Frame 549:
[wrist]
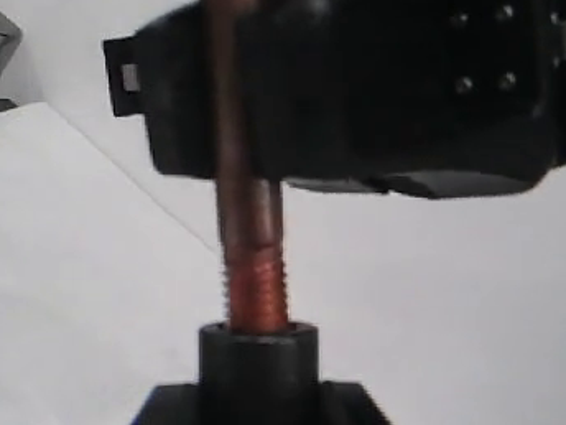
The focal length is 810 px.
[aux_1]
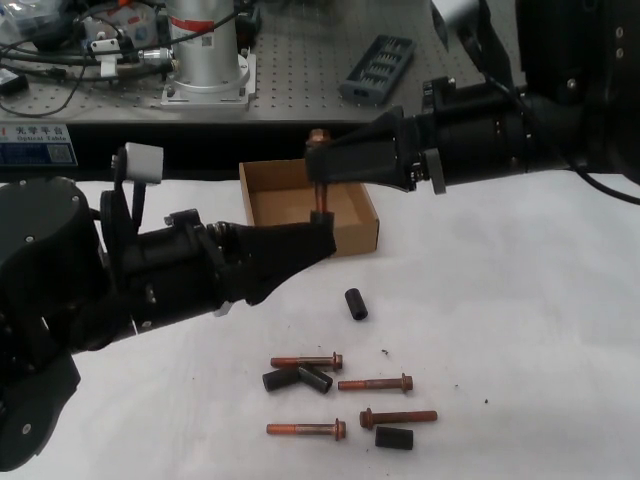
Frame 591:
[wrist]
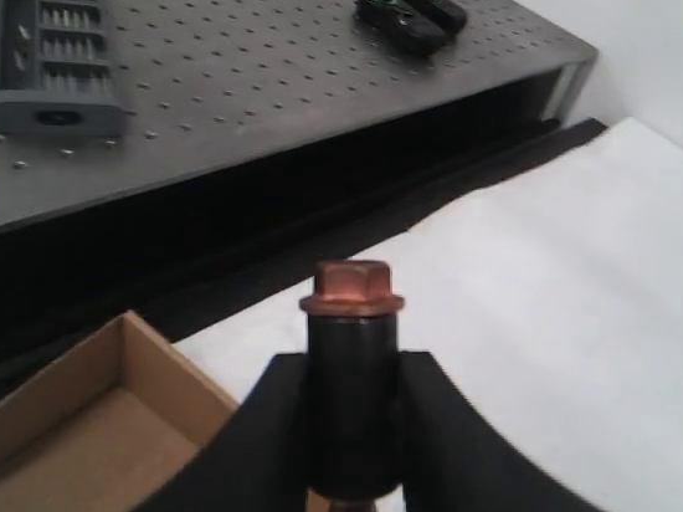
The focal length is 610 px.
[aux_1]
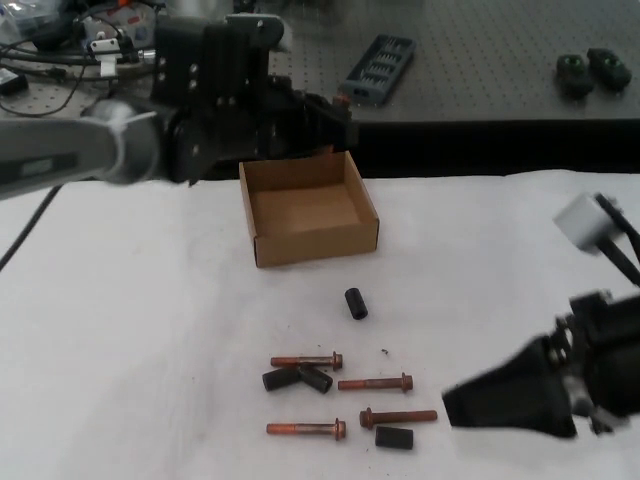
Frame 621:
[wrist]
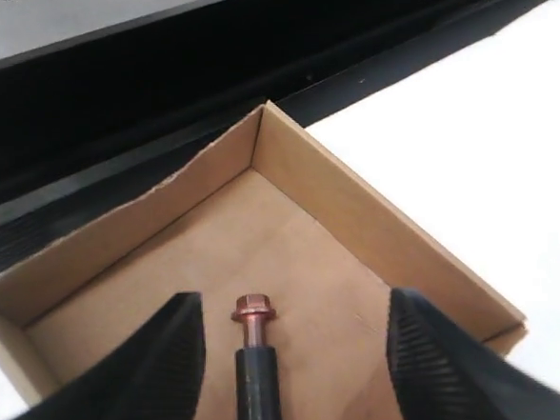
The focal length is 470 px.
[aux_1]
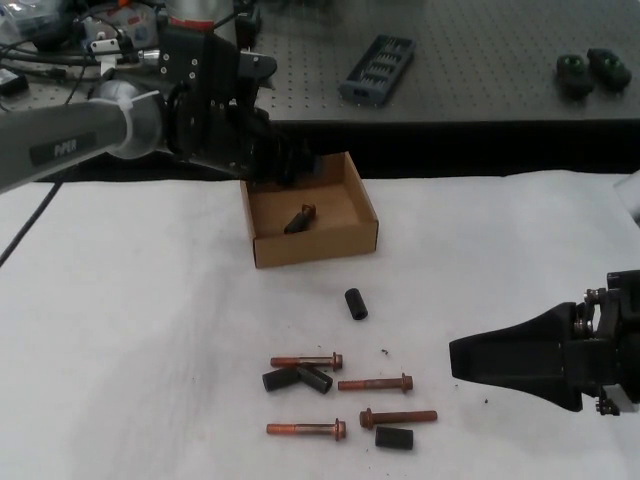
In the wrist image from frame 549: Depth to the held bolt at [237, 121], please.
Roughly 10.8cm from the viewpoint.
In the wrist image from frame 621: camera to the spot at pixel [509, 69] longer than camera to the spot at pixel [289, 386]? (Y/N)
Y.
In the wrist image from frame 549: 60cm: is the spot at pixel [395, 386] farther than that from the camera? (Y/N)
Y.
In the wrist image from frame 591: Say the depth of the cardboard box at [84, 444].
Approximately 28.1cm.
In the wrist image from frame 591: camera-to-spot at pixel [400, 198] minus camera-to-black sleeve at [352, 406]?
The gap is 38.4cm.
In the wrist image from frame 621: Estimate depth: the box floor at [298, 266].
23.6cm from the camera.
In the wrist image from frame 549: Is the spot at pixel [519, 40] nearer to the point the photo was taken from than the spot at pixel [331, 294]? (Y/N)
Y.
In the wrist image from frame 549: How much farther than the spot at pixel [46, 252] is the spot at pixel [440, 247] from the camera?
14.4cm behind.
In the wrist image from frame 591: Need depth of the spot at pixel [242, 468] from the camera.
I'd say 7.8cm.
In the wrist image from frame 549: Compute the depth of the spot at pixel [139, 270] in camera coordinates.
Depth: 66.8cm.
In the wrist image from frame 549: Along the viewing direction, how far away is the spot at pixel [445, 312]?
74.8cm or so.
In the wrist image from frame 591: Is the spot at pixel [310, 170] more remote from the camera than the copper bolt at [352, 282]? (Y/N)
Y.
